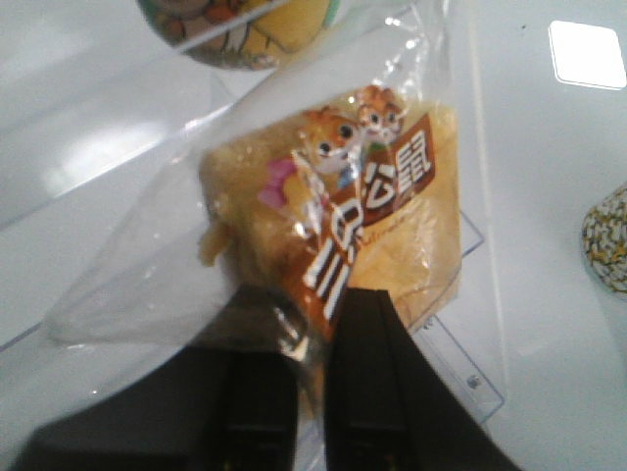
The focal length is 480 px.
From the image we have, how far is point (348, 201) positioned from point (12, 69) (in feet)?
1.198

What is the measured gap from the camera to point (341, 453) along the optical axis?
72mm

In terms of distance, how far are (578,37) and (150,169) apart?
16.03 inches

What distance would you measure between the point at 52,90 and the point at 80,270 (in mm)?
146

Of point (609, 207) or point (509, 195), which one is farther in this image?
point (509, 195)

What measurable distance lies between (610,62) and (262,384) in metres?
0.496

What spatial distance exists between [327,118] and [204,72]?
29.9 cm

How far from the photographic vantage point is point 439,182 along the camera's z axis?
0.145 meters

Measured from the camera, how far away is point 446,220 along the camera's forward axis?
150mm

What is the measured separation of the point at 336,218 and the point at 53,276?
269 mm

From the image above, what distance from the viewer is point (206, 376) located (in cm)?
7.9

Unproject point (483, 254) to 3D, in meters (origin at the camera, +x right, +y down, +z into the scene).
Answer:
(0.126, 0.030, 0.358)

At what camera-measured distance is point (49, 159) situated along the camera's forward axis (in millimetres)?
343

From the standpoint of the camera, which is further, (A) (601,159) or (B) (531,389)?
(A) (601,159)

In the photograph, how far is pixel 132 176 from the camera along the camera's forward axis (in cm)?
34.4

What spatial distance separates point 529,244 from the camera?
36.6cm

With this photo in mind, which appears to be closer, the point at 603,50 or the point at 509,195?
the point at 509,195

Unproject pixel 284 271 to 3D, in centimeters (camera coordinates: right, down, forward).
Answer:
(-0.6, 1.2, 9.9)

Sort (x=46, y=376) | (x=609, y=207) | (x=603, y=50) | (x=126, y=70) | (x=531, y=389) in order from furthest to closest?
(x=603, y=50) → (x=126, y=70) → (x=609, y=207) → (x=531, y=389) → (x=46, y=376)

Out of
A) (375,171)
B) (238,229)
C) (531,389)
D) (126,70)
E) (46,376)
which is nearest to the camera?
(238,229)

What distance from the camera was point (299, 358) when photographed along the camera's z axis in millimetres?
92

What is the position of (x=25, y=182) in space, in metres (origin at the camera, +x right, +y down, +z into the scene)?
(-0.199, -0.022, 0.334)

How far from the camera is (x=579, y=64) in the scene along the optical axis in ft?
1.462
